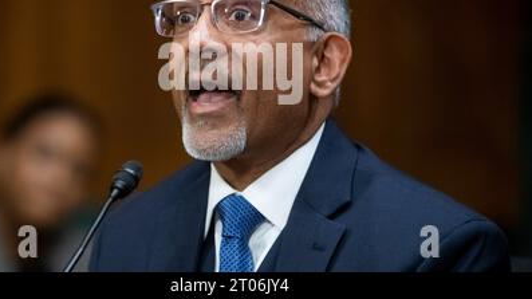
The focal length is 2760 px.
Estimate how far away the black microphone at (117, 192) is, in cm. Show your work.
Edges: (130, 160), (69, 272)
Physical span parallel to the image plane ≈ 10.8 cm
Span in the image = √((130 - 69)² + (272 - 160)²) = 128 px
Distance = focal length · physical span / span in the image = 2760 · 10.8 / 128 = 232.9 cm
